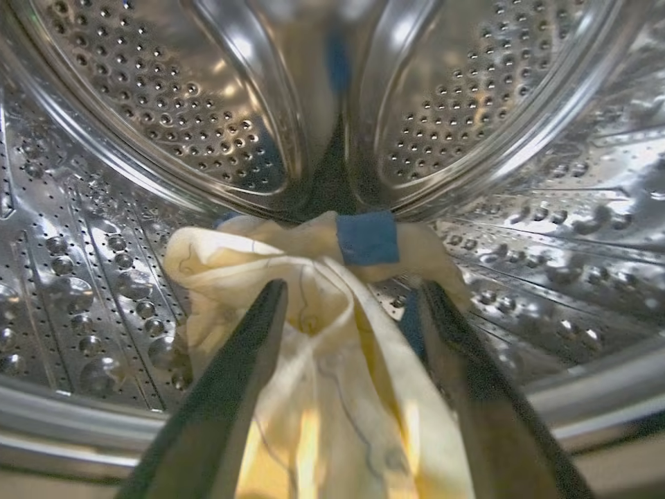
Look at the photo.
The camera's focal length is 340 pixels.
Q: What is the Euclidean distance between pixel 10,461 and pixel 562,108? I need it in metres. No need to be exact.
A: 0.35 metres.
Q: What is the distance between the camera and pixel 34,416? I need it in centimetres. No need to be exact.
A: 13 centimetres.
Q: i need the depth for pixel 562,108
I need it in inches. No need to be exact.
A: 9 inches.
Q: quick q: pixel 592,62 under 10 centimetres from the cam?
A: No.
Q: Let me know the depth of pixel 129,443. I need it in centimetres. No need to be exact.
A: 13 centimetres.
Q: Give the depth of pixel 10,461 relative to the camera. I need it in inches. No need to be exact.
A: 5 inches.
